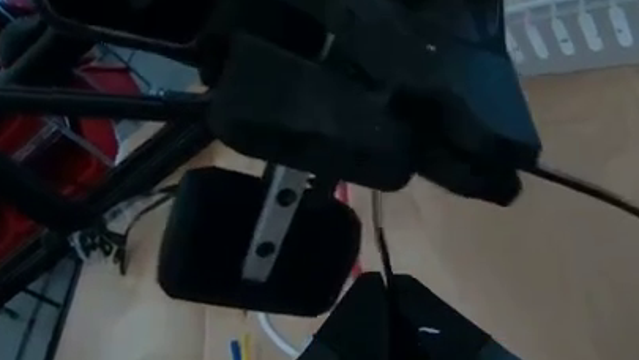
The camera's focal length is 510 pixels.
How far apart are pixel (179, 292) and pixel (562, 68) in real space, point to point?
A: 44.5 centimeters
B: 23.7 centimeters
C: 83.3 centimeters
B: 23.7 centimeters
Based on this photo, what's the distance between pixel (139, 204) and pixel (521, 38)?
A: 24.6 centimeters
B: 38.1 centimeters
B: 38.1 centimeters
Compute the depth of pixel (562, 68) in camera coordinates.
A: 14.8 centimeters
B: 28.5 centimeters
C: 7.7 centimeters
B: 28.5 centimeters
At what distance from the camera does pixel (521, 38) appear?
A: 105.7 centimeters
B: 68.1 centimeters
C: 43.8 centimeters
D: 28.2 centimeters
D: 28.2 centimeters
